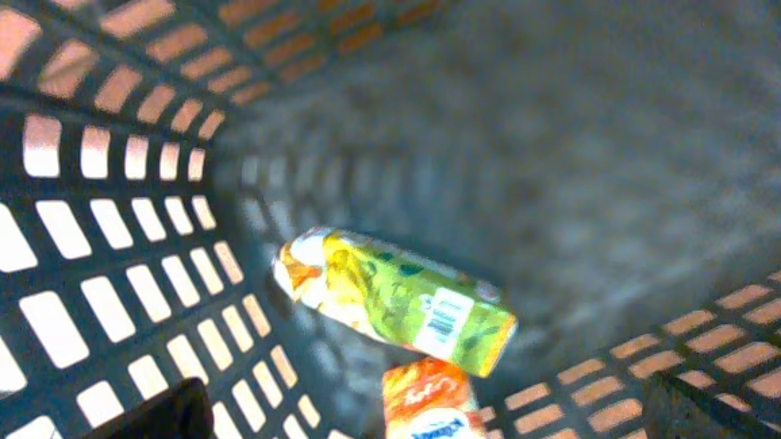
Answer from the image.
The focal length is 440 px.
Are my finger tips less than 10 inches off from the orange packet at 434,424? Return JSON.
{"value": true}
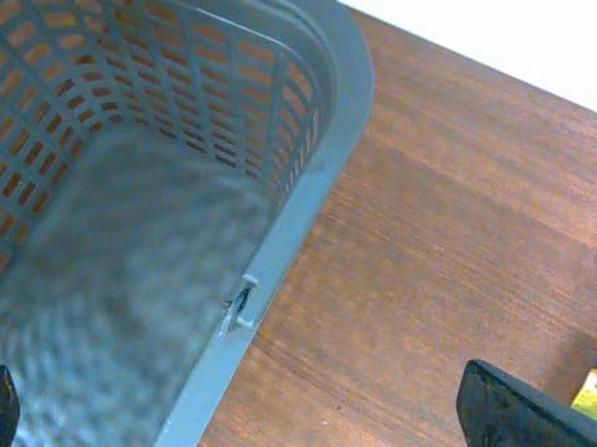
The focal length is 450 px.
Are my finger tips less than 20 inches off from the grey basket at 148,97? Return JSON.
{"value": true}
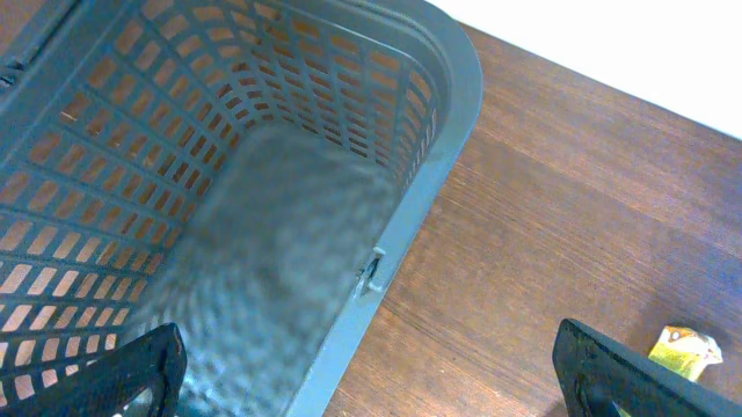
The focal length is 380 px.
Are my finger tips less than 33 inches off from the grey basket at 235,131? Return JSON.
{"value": true}
